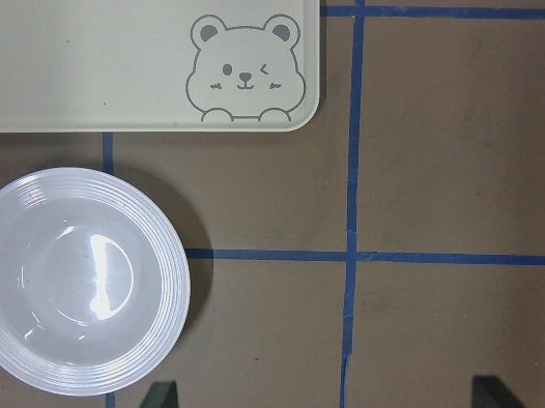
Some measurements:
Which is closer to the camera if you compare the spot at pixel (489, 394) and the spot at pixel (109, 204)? The spot at pixel (489, 394)
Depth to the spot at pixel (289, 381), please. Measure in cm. 49.7 centimeters
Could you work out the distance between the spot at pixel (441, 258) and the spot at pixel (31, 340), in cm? 41.9 centimeters
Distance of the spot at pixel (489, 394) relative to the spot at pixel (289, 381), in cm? 39.1 centimeters
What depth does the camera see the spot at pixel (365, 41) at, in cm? 46.2 centimeters
